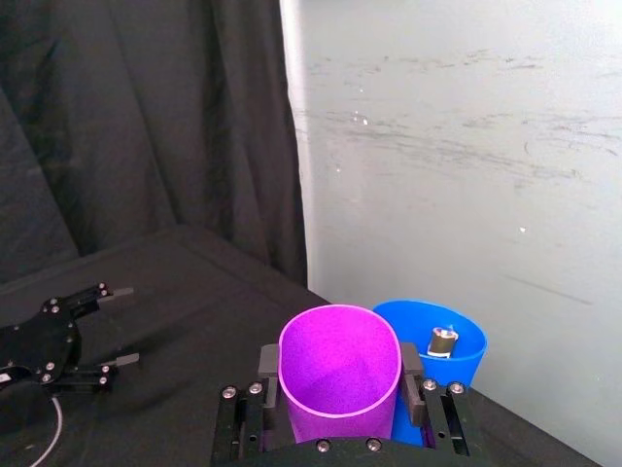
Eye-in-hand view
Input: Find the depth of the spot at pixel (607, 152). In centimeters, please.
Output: 47.1 cm
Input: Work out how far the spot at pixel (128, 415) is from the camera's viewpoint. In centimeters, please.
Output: 39.4 cm
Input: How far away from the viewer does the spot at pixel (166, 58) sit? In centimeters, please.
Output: 70.5 cm
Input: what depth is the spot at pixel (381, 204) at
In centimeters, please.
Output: 79.3 cm
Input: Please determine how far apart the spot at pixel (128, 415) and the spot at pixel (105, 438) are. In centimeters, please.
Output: 2.8 cm
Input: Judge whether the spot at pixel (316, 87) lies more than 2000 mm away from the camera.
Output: no
